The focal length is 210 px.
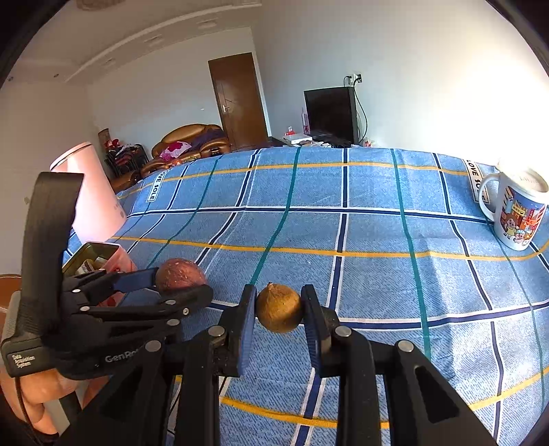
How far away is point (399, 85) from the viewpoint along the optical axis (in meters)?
0.860

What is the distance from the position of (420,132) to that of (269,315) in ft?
4.324

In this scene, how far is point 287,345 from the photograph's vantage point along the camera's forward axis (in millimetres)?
142

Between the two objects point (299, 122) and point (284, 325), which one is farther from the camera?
point (299, 122)

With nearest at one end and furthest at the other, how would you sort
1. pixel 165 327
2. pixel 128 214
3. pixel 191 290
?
pixel 165 327 < pixel 191 290 < pixel 128 214

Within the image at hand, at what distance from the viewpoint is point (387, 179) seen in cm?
26.2

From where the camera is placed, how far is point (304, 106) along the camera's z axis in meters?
2.013

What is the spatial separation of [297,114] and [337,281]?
286.5cm

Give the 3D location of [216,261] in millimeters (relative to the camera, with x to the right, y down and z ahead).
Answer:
(-69, 29, 232)

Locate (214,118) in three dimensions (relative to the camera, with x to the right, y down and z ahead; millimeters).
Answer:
(-1226, -2322, 3554)

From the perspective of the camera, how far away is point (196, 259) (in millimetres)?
240

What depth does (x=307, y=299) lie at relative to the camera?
0.348ft

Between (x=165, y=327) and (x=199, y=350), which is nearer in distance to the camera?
(x=199, y=350)

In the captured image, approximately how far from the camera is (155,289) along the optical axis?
0.209m

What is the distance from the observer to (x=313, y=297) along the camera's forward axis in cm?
10.7

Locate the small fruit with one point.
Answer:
(278, 311)

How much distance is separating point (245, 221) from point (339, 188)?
13.8 centimetres

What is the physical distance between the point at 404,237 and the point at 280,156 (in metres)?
0.228
